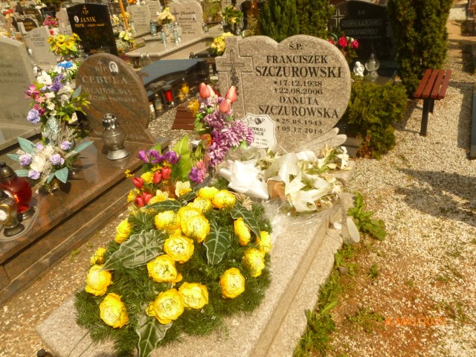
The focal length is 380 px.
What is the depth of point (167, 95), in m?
3.905
